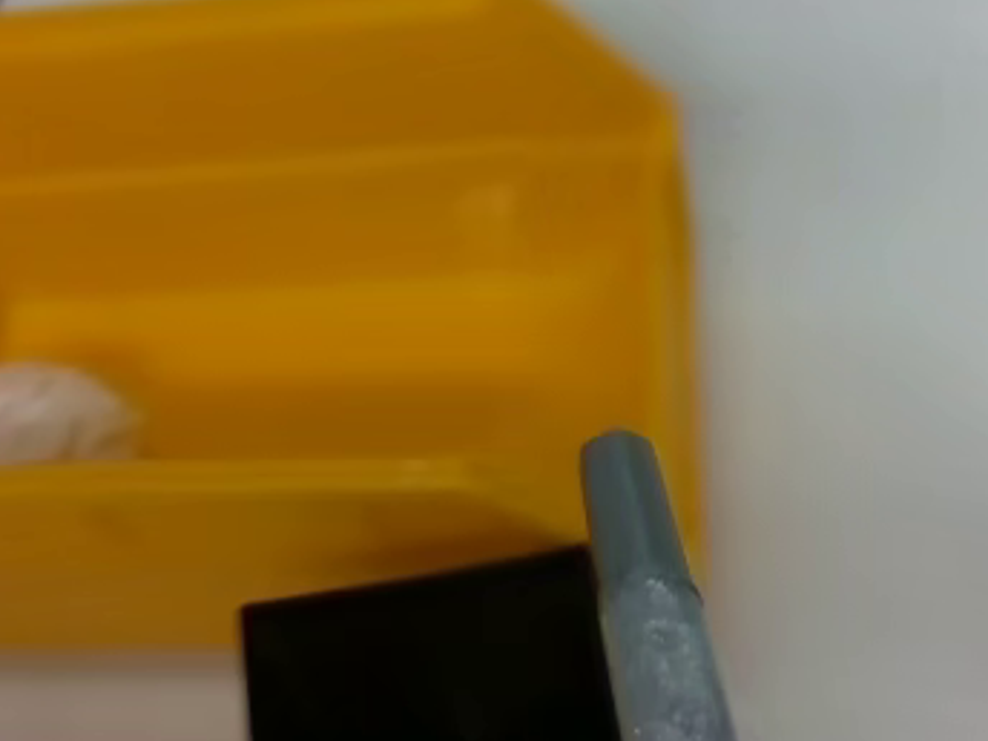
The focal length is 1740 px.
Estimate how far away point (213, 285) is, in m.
0.518
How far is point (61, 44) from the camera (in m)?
0.444
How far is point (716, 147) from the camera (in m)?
0.516
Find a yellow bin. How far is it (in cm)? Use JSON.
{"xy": [354, 228], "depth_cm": 48.8}
